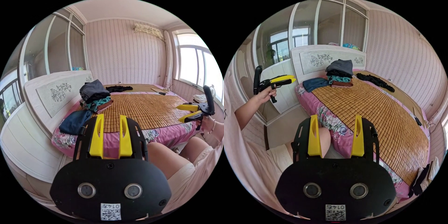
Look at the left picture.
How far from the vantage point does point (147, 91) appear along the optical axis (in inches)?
54.02

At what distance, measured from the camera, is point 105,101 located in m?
0.775

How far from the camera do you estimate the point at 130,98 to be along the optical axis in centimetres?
110.2

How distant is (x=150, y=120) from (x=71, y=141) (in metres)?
0.808

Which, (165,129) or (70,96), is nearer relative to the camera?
(165,129)

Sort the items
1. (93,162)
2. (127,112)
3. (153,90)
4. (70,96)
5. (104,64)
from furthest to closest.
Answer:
(104,64)
(153,90)
(70,96)
(127,112)
(93,162)

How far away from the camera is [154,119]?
23.99 inches

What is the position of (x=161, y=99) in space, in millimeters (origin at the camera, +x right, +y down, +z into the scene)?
(898, -258, 993)

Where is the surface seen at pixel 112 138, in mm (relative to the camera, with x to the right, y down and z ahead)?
(3, 194, 501)

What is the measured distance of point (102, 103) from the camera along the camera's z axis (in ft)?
2.492

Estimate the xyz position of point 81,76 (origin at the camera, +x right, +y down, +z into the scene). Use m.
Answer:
(-0.746, -0.913, 1.353)

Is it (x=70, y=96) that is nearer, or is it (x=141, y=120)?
(x=141, y=120)

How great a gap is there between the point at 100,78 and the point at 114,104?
1.729 meters

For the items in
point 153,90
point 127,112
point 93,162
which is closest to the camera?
point 93,162

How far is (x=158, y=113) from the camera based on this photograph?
689 mm

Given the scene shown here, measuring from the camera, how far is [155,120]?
1.950 feet

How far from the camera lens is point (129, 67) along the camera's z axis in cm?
189.9

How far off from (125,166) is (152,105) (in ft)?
3.310

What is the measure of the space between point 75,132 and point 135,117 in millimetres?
614

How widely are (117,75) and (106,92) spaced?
5.794 feet

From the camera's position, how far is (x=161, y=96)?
1.118m

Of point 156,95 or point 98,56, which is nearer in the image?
point 156,95

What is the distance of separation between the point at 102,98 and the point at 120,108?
0.852 feet
